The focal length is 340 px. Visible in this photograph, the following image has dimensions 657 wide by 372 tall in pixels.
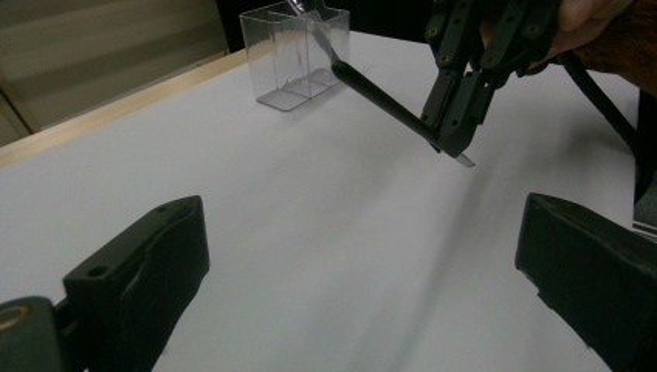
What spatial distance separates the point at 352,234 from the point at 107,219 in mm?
198

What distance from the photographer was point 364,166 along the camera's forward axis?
0.317 meters

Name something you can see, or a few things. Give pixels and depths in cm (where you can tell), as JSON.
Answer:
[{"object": "holder", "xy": [295, 59], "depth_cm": 37.1}, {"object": "rod", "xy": [383, 106]}]

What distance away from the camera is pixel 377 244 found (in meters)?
0.248

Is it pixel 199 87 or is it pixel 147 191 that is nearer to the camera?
pixel 147 191

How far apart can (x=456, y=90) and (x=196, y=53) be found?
5.720ft

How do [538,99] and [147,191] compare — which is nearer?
[147,191]

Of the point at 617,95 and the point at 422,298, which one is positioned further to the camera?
the point at 617,95

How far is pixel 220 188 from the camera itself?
0.297m

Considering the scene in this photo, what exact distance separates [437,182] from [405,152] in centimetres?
5.0

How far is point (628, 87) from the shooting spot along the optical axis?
42.7 centimetres

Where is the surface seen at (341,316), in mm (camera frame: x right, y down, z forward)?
(8, 80, 206)

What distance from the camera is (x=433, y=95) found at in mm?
186

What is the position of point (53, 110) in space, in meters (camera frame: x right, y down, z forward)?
(-1.044, -0.287, 1.262)

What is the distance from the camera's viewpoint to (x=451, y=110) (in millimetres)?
175

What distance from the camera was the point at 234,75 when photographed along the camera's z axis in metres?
0.482

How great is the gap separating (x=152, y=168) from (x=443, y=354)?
29.0cm

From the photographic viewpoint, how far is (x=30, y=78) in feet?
3.839
